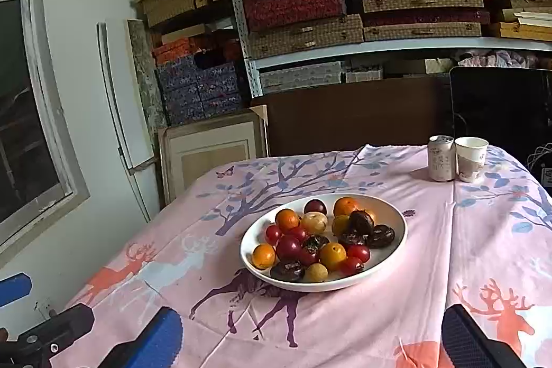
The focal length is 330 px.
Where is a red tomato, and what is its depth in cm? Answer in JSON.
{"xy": [359, 252], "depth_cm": 45.0}
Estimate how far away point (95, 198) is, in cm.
133.2
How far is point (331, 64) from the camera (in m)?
1.411
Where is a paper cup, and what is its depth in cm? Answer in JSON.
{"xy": [470, 149], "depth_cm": 59.9}
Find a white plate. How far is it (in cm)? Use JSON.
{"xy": [388, 216], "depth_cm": 52.9}
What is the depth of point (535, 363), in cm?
25.3
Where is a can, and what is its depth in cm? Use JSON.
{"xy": [441, 147], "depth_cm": 63.9}
